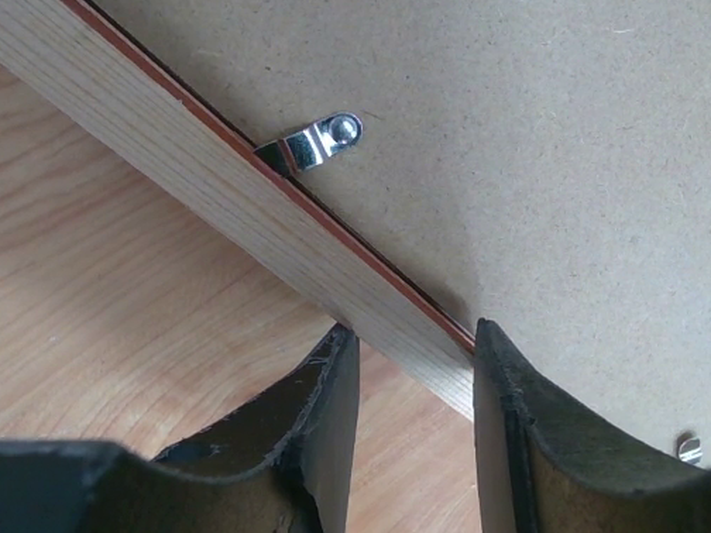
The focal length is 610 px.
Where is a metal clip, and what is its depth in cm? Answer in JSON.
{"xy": [299, 151], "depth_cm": 12.8}
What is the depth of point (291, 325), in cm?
15.3
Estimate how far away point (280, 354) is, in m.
0.157
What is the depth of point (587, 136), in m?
0.144
